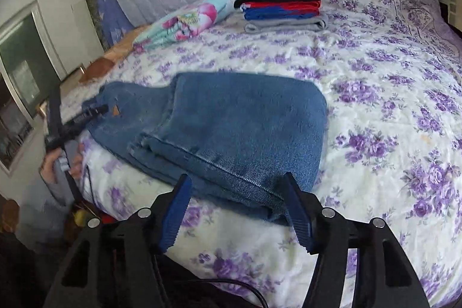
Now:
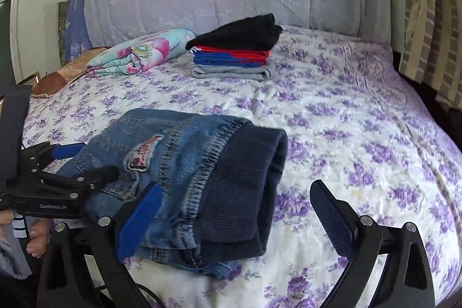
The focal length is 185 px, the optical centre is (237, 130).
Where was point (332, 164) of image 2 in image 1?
[401, 107]
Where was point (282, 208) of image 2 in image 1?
[359, 149]
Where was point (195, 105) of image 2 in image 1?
[256, 57]
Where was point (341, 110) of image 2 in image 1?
[400, 57]
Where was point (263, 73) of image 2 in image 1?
[318, 23]
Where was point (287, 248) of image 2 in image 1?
[367, 191]
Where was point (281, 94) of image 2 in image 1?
[340, 42]
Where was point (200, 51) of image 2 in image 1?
[249, 7]
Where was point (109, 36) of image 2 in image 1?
[150, 13]
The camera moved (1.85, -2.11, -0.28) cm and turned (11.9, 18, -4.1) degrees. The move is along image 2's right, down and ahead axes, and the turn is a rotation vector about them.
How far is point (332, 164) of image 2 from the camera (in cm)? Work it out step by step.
Same point in image 1: (401, 107)
Lens distortion: too large to triangulate
Depth ≈ 21.7 cm
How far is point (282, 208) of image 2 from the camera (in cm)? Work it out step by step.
Same point in image 1: (359, 149)
Lens distortion: too large to triangulate
Depth ≈ 17.0 cm
